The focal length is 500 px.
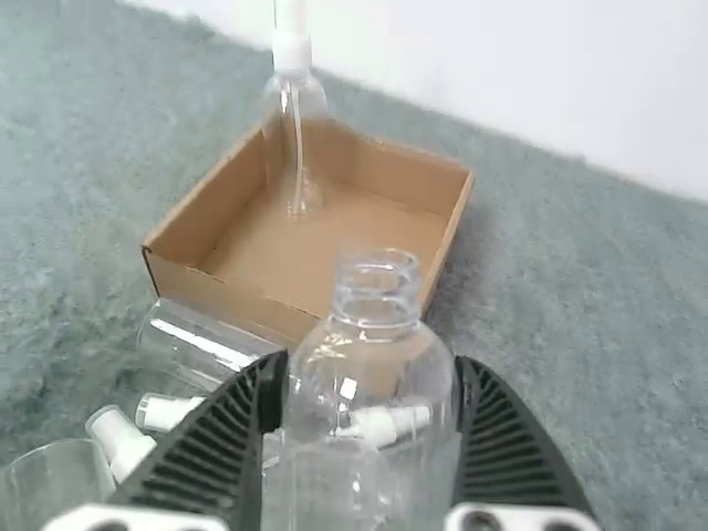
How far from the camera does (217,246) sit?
33.7 centimetres

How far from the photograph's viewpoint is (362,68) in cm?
48.2

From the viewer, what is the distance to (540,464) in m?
0.088

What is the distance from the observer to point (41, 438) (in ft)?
0.825

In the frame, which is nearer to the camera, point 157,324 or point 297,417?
point 297,417

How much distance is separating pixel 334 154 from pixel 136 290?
0.165 meters

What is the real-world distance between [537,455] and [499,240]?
0.293 meters

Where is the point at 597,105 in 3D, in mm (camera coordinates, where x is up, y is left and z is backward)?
(131, -190, -409)

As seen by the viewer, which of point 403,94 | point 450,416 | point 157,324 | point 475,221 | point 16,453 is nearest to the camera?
point 450,416

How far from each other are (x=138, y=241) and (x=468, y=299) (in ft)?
0.741

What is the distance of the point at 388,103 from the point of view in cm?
47.5

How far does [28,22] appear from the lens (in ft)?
1.685

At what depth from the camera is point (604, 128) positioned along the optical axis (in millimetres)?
419

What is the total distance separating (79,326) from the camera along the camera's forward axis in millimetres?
294

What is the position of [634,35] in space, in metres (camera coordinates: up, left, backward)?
(0.168, -0.197, -0.365)

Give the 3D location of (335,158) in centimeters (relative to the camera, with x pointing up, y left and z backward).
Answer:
(8.0, 2.2, -37.1)

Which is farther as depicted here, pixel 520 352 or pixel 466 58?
pixel 466 58

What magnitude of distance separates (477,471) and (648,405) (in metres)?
0.255

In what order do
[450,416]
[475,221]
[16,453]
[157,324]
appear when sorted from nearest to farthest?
[450,416] → [16,453] → [157,324] → [475,221]

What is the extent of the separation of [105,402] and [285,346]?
9.9 centimetres

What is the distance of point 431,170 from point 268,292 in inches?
5.48

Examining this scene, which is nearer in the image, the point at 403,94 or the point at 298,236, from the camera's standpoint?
the point at 298,236

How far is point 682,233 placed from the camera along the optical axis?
1.281 ft
